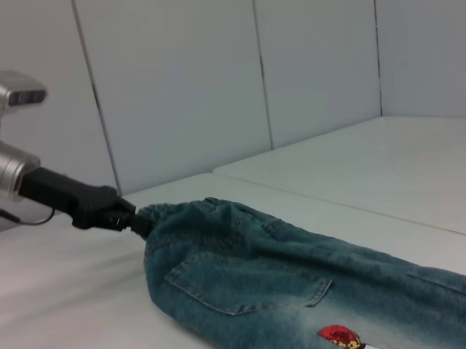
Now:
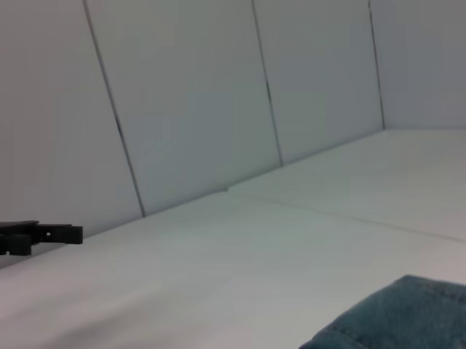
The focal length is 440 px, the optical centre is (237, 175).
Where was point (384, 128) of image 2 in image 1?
[381, 115]
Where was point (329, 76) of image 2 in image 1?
[327, 57]
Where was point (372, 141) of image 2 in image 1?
[369, 128]
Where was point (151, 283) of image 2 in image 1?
[117, 269]
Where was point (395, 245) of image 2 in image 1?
[393, 236]
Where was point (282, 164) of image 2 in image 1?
[272, 147]
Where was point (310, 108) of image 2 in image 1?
[305, 90]
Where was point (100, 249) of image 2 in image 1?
[67, 229]
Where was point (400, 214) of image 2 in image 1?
[399, 203]
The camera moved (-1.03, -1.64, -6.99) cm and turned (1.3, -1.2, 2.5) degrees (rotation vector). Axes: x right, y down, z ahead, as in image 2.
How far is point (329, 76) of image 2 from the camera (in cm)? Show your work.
Same point in image 1: (327, 57)
Lens distortion: small
Corrected for the turn = (327, 57) rotated by (-1.3, 1.2, -2.5) degrees = (331, 63)
Parallax in y = 63 - 76 = -13 px
Pixels from centre = 63 - 175 = -112 px
Depth = (focal length * move down - pixels from centre * move ahead) / parallax = (440 * (-1.64) - (-112) * (-6.99)) / (-13) = (-721.6 - 782.88) / (-13) = -1504.48 / (-13) = 115.7 cm
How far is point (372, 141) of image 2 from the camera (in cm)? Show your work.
Same point in image 1: (369, 128)
Lens distortion: small
Corrected for the turn = (369, 128) rotated by (-1.3, 1.2, -2.5) degrees = (377, 132)
Parallax in y = 132 - 141 = -9 px, too small to triangulate
Estimated depth ~ 116.5 cm
